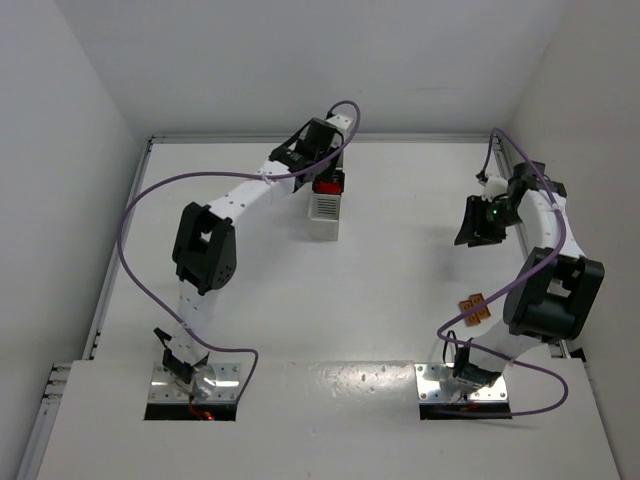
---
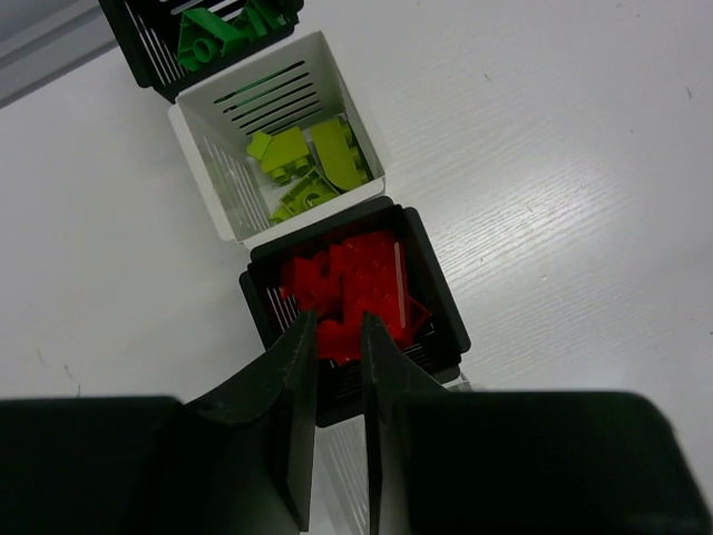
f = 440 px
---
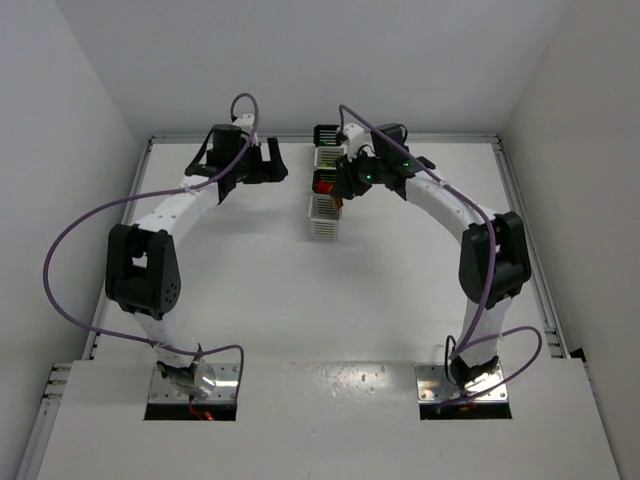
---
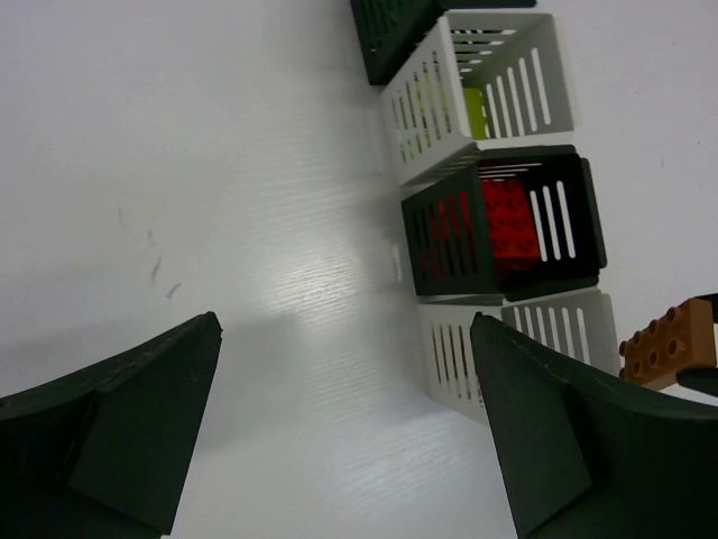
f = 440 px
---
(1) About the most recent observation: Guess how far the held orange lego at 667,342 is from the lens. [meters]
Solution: Maybe 0.208 m.
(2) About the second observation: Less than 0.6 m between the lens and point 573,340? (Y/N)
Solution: Y
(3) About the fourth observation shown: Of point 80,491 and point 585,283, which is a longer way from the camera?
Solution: Point 585,283, I'd say.
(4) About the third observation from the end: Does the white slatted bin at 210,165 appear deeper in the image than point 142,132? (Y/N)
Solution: N
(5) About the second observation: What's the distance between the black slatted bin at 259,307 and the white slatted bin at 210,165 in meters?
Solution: 0.072 m
